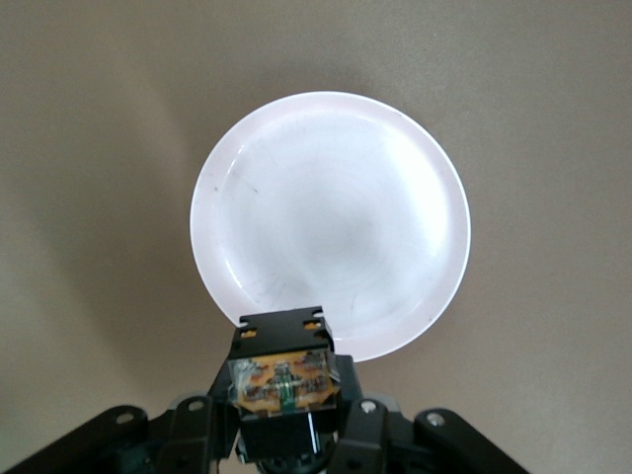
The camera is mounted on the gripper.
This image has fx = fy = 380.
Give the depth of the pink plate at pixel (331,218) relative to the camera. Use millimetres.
260
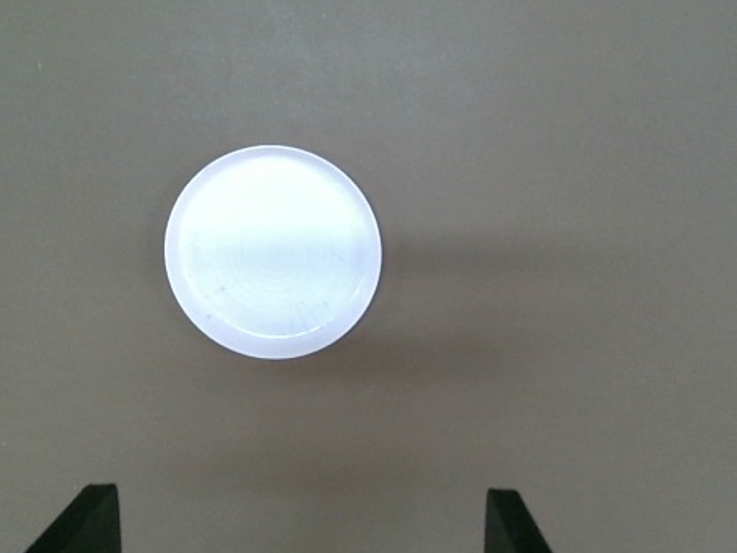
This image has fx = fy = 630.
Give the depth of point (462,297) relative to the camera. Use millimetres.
557
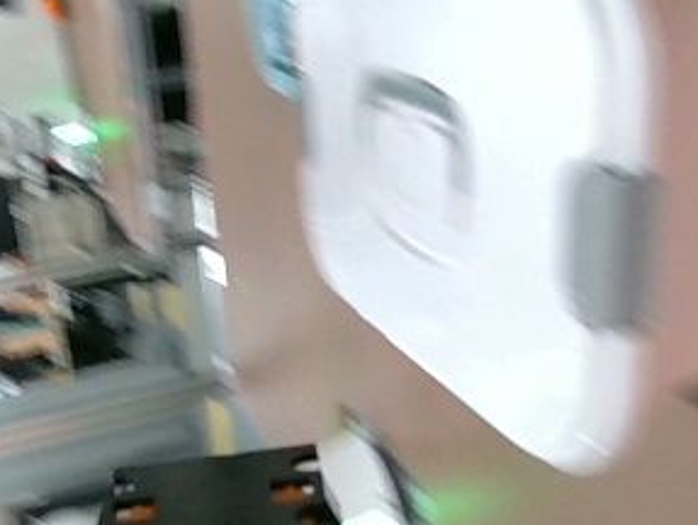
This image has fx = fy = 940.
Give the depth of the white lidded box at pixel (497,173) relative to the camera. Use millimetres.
410
